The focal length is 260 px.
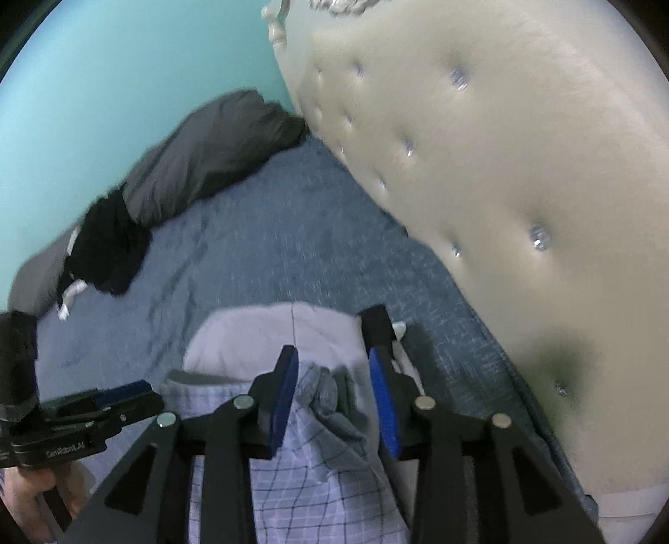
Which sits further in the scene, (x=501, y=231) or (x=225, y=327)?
(x=225, y=327)

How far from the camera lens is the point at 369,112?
0.326 meters

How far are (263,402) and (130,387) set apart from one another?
15.1 centimetres

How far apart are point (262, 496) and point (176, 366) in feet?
1.081

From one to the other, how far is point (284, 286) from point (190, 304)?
0.211 metres

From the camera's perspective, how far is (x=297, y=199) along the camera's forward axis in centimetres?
55.1

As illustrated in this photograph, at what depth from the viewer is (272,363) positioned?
0.185 meters

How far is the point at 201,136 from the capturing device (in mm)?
619

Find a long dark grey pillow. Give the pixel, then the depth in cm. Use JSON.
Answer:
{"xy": [208, 161], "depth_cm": 64.1}

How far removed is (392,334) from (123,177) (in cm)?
119.1

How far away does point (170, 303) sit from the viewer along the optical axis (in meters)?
0.469

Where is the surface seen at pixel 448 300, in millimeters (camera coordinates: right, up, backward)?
(133, -32, -285)

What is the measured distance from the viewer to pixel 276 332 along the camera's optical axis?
203 millimetres

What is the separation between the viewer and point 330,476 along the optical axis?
10.9cm

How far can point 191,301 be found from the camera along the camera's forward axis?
45.1 cm

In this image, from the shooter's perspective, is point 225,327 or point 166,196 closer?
point 225,327

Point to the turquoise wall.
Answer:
(124,81)

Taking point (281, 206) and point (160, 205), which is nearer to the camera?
point (281, 206)

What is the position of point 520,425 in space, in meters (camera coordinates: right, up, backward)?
(0.176, -0.140, -0.166)

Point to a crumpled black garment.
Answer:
(107,246)
